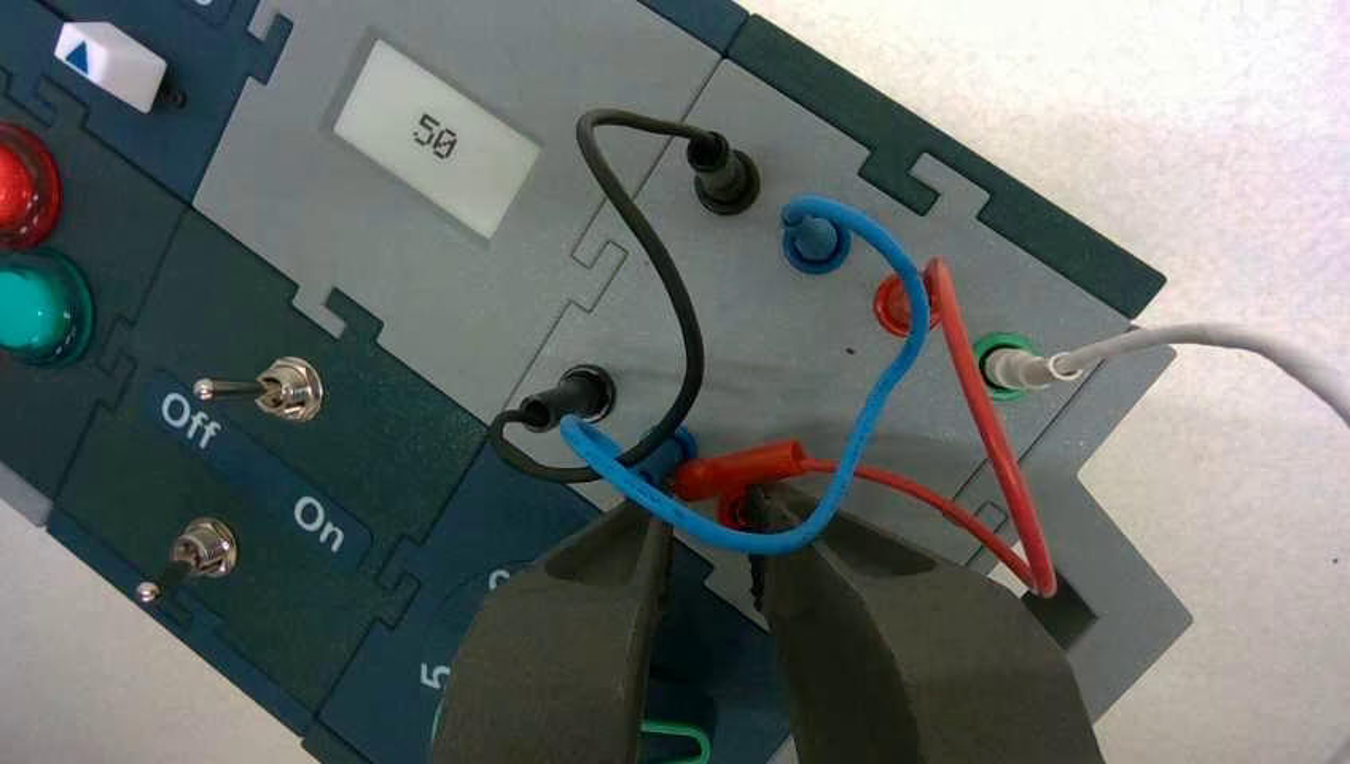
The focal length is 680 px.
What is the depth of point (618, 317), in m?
0.16
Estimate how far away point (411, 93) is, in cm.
16.4
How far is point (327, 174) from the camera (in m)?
0.17
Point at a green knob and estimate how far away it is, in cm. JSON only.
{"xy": [43, 293], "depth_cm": 18.5}
